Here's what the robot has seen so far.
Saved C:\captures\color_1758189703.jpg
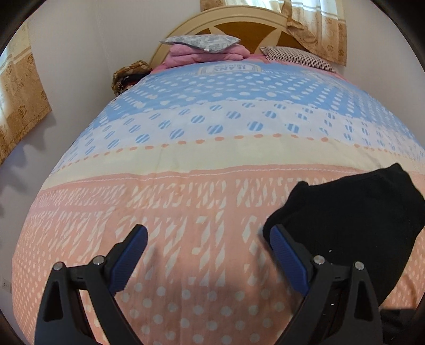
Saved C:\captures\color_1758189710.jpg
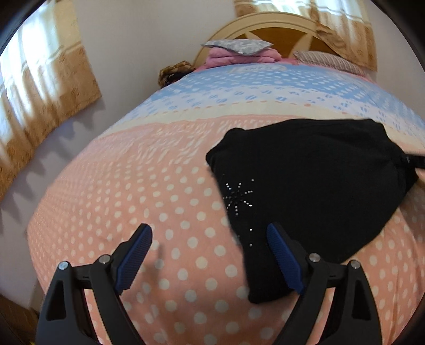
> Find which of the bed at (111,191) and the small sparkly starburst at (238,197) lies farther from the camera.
the bed
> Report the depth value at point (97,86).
around 94.5 cm
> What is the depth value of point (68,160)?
around 88.4 cm
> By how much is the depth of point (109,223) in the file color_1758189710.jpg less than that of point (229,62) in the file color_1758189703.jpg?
66.5 cm
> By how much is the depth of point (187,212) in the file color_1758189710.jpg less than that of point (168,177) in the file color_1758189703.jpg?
6.0 cm
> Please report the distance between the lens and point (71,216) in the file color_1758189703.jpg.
around 17.8 cm
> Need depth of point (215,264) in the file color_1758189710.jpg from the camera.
around 11.1 cm
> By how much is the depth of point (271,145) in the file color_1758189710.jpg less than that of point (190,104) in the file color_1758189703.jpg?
20.8 cm
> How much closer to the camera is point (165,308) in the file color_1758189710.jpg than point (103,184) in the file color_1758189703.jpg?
12.8 cm
